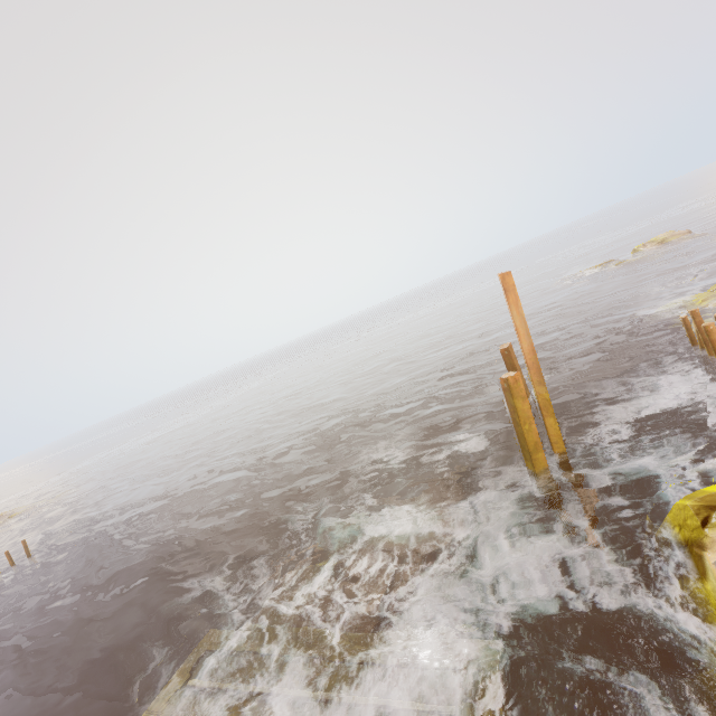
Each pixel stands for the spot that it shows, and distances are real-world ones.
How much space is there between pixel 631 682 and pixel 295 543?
9.69 meters

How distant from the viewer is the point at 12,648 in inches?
531

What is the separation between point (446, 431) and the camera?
643 inches

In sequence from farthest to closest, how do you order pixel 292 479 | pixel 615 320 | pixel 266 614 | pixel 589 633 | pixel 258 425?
pixel 258 425
pixel 615 320
pixel 292 479
pixel 266 614
pixel 589 633

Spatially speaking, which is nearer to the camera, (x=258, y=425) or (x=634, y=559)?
(x=634, y=559)

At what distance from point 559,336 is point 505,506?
17.0 m

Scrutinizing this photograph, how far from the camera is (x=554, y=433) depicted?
380 inches

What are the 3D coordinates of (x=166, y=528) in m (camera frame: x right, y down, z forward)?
(-10.13, 9.01, 18.91)

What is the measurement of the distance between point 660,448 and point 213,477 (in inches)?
950

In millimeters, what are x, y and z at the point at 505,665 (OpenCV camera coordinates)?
(2312, 4825, 5625)

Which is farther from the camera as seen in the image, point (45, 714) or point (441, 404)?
point (441, 404)

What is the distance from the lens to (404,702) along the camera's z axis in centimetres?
554

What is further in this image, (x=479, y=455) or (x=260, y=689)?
(x=479, y=455)

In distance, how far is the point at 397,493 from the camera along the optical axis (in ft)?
42.4

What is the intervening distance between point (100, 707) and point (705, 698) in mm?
12564

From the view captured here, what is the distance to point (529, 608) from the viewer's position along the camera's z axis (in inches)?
275

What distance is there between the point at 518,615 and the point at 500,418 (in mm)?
9223

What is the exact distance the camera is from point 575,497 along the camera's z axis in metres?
9.27

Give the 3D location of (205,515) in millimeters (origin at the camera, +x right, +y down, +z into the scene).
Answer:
(-7878, 8109, 18469)

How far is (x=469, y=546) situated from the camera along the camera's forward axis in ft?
27.6

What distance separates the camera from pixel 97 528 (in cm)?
2397

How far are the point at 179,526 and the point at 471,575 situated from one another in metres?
16.1

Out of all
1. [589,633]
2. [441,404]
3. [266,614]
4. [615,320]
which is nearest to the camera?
[589,633]
